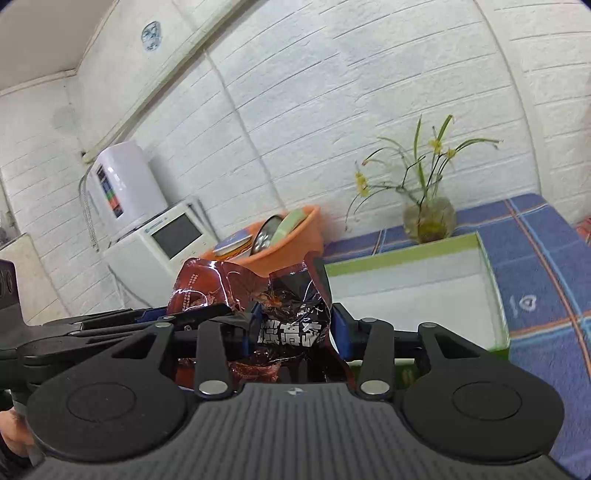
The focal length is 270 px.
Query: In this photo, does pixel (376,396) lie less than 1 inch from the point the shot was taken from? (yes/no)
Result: No.
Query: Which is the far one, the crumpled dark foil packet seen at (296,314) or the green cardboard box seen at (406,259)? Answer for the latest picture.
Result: Measured from the camera, the farther of the crumpled dark foil packet seen at (296,314) and the green cardboard box seen at (406,259) is the green cardboard box.
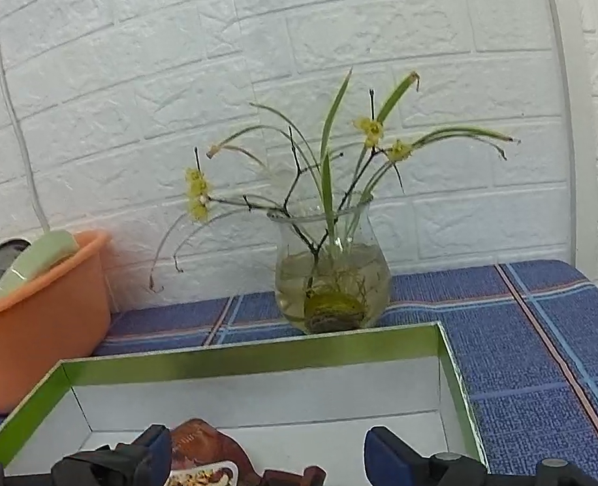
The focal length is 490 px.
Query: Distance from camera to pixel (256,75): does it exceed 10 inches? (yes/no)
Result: Yes.
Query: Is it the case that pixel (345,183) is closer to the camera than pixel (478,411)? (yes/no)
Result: No.
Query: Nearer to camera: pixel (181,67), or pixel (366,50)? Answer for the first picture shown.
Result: Pixel (181,67) and pixel (366,50) differ in depth, and the closer of them is pixel (366,50).
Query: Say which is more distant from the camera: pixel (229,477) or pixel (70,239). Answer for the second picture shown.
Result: Of the pair pixel (229,477) and pixel (70,239), the one farther out is pixel (70,239).
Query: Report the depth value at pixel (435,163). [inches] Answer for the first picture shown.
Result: Looking through the camera, pixel (435,163) is about 18.5 inches away.
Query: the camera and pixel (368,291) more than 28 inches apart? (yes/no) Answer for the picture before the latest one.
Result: No.
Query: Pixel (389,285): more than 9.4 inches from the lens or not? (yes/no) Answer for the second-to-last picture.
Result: Yes.
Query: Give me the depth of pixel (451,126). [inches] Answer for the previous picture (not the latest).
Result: The distance between the lens and pixel (451,126) is 19.1 inches.
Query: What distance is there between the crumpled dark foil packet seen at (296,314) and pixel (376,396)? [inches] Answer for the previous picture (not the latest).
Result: The vector from the crumpled dark foil packet seen at (296,314) to pixel (376,396) has a length of 3.6 inches.
